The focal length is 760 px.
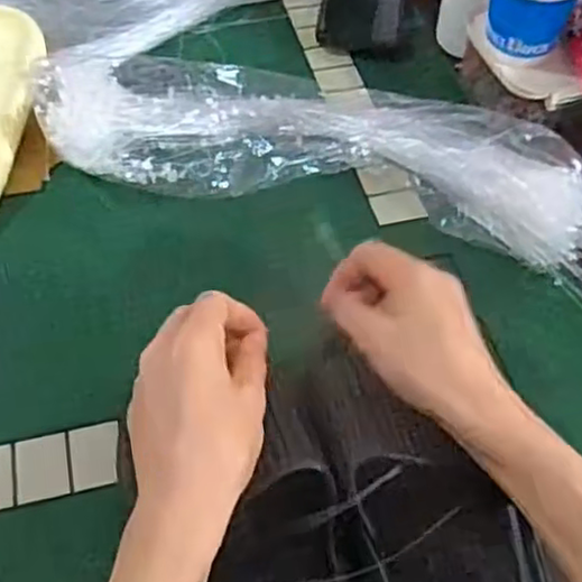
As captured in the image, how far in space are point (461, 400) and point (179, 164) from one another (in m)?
0.298

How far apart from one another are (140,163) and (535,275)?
0.957 feet

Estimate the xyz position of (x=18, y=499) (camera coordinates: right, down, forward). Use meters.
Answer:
(-0.153, 0.117, 0.432)

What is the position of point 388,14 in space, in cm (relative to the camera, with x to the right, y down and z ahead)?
(9.8, -27.6, 74.9)

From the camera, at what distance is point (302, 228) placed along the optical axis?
0.556 meters

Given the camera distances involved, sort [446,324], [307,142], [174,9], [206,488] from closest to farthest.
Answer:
[206,488] → [446,324] → [307,142] → [174,9]

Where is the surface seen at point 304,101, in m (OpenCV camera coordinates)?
(0.011, -0.152, 0.604)

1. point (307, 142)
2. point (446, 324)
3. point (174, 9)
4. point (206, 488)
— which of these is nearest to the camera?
point (206, 488)

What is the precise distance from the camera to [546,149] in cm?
51.6

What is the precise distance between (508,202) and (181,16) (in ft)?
1.152

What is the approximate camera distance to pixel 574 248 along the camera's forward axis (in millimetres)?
512

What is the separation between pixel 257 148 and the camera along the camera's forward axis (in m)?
0.570

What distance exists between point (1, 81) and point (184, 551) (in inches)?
16.48

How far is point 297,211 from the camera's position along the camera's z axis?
56.4cm

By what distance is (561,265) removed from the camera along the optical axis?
51.0 cm

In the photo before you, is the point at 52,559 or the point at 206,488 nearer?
the point at 206,488

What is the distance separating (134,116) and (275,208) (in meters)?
0.124

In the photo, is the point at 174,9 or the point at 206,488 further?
the point at 174,9

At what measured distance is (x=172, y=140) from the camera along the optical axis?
56.2cm

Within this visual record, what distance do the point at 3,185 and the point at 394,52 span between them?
15.56 inches

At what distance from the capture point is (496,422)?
349mm

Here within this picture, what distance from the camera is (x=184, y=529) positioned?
1.064 ft
